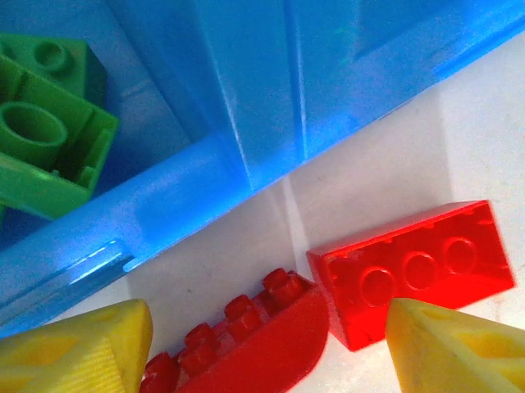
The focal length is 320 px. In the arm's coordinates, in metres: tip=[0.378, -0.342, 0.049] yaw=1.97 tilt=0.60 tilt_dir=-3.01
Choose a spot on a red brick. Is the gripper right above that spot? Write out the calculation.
Red brick: at (414, 274)
Going straight down, the gripper lands at: (268, 315)
Gap right in the image: about 0.051 m
Gap up in the image: about 0.009 m
Image right, in the arm's axes = (cos(yaw), sin(yaw)) = (cos(1.97), sin(1.97)) = (-0.389, 0.921)
Image up, in the arm's axes = (-sin(yaw), cos(yaw)) = (-0.921, -0.389)
Move = gap right * image right + gap up * image up = 0.051 * (-0.389, 0.921) + 0.009 * (-0.921, -0.389) = (-0.028, 0.043) m
Goal = tip + move = (0.378, -0.342) + (-0.028, 0.043) = (0.350, -0.299) m
Distance to move = sqrt((-0.028)^2 + 0.043^2) = 0.051 m
Lined up (within 0.02 m)? 0.051 >= 0.02, so no
